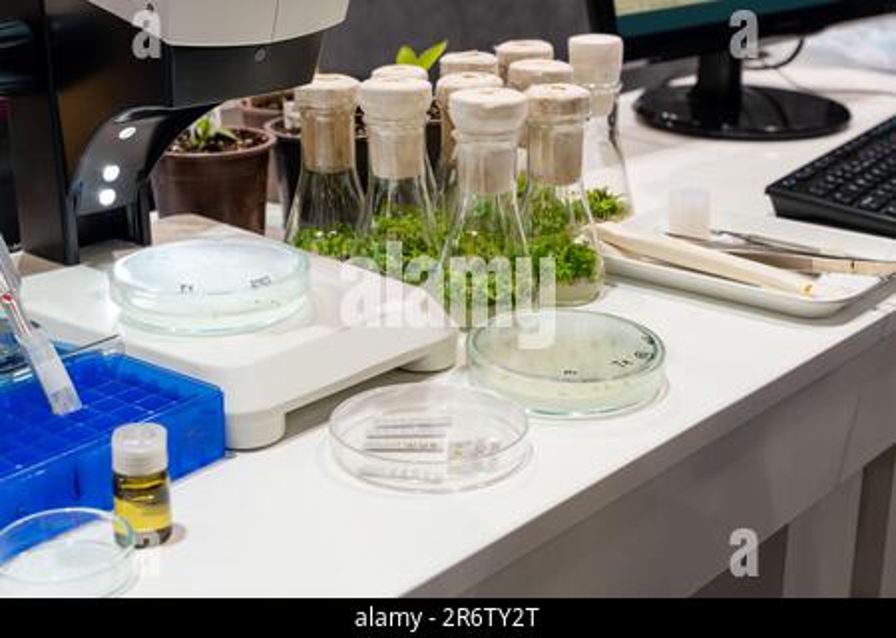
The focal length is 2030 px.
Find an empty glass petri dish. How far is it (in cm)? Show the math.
Location: (431, 437)
Edges: (331, 435), (528, 441)
Span in the image = √((528 − 331)² + (441 − 435)²) = 197 px
Actual span ≈ 10.1 cm
Distance from the camera = focal length × actual span / span in the image = 2030 × 10.1 / 197 = 104.1 cm
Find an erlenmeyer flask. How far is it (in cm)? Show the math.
Location: (486, 210)
Edges: (482, 321), (488, 88)
Span in the image = √((488 − 482)² + (321 − 88)²) = 233 px
Actual span ≈ 13.1 cm
Distance from the camera = focal length × actual span / span in the image = 2030 × 13.1 / 233 = 114.1 cm
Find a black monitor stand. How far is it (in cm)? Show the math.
Location: (739, 106)
Edges: (640, 98), (849, 118)
Span in the image = √((849 − 640)² + (118 − 98)²) = 210 px
Actual span ≈ 17.5 cm
Distance from the camera = focal length × actual span / span in the image = 2030 × 17.5 / 210 = 169.2 cm
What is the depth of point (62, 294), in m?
1.11
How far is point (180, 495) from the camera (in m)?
0.99
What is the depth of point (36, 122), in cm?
112.7
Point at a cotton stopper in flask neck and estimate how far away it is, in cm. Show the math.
Location: (488, 138)
Edges: (486, 194), (488, 88)
Span in the image = √((488 − 486)² + (194 − 88)²) = 106 px
Actual span ≈ 5.7 cm
Distance from the camera = focal length × actual span / span in the image = 2030 × 5.7 / 106 = 109.2 cm
